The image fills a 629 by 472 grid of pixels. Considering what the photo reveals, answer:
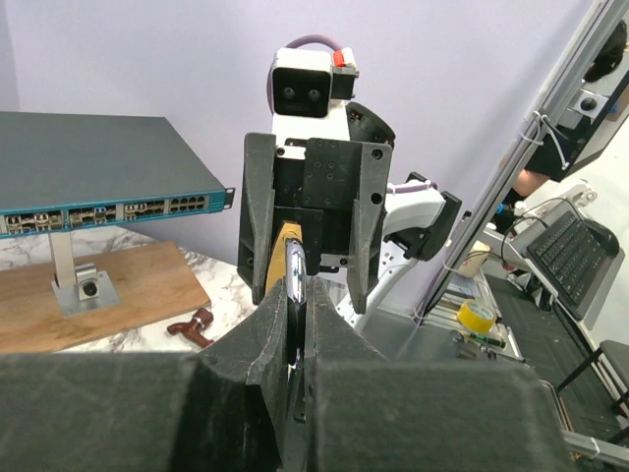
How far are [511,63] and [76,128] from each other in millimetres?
779

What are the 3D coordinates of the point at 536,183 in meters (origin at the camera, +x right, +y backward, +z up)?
(0.788, -1.375, 0.206)

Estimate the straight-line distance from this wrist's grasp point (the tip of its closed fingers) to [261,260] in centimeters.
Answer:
7.5

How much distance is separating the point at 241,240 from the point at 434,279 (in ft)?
2.498

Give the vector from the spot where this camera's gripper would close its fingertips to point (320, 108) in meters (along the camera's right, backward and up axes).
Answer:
(0.009, -0.140, 0.118)

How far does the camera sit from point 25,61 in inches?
31.01

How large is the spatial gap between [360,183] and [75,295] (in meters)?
0.707

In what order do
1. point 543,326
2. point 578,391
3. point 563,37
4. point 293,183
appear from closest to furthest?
point 293,183 → point 563,37 → point 578,391 → point 543,326

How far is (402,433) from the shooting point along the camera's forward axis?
0.100 feet

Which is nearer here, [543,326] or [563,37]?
[563,37]

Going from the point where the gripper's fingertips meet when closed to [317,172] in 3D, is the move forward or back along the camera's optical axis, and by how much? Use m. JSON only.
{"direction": "forward", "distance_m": 0.128}

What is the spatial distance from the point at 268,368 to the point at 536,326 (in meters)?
2.957

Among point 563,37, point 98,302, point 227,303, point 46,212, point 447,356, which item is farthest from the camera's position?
point 447,356

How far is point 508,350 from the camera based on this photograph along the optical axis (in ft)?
3.308

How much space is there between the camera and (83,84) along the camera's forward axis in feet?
2.621

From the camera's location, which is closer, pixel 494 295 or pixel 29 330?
pixel 29 330

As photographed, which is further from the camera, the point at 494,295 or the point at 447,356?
the point at 494,295

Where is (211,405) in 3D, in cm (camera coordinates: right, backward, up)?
(-1.0, -3.5, -1.5)

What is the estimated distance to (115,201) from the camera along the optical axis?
0.532 metres

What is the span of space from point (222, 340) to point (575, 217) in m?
1.001

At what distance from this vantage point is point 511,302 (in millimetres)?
2707

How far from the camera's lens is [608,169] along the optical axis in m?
2.770

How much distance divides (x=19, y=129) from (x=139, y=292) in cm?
36.0

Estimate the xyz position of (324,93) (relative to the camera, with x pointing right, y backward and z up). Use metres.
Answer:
(0.006, -0.279, 0.106)

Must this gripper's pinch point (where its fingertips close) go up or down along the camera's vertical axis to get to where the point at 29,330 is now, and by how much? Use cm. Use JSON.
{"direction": "down", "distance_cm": 13.8}

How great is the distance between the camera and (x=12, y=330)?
653 millimetres

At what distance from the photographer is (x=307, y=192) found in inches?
11.03
